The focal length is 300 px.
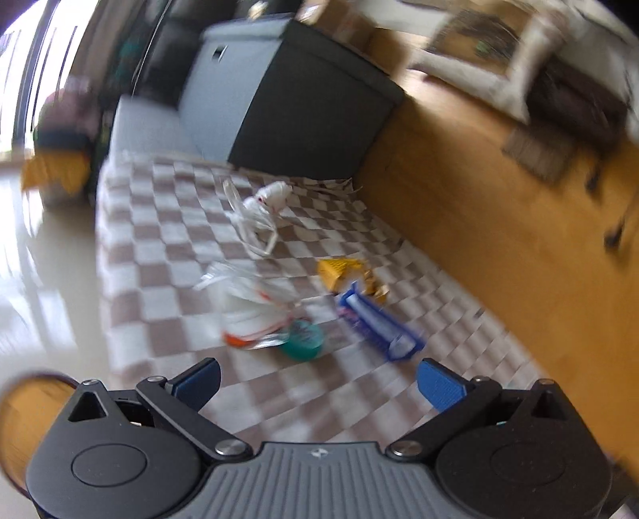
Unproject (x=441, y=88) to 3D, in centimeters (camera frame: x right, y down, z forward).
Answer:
(29.4, -48.5, 54.4)

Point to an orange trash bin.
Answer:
[24, 403]

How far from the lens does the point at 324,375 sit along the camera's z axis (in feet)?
0.957

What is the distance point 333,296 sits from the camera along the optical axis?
404mm

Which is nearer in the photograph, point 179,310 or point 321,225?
point 179,310

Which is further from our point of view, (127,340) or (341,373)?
(341,373)

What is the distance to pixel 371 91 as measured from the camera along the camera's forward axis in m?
0.563

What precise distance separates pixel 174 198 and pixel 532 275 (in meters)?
0.645

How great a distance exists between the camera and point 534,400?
7.1 cm

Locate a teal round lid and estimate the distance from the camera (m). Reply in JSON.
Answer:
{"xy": [302, 341], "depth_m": 0.291}

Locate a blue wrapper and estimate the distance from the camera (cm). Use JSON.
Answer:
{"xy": [380, 323], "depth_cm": 33.6}

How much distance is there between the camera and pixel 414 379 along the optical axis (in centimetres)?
34.8

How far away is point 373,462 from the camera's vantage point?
56 mm

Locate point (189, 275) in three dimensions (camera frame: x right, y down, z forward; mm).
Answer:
(-142, -17, 304)

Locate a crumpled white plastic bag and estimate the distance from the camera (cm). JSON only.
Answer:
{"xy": [252, 304], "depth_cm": 28.3}

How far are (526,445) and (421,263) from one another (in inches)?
24.00

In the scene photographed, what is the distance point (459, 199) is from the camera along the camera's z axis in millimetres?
566

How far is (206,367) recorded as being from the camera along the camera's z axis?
12.1 cm

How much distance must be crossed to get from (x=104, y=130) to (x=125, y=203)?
3.346ft

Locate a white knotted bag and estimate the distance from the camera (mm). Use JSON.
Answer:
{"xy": [264, 208], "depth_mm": 417}

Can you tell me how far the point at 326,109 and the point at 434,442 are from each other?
0.649 metres

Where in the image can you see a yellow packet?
(348,274)

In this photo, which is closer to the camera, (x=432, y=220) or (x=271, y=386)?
(x=271, y=386)
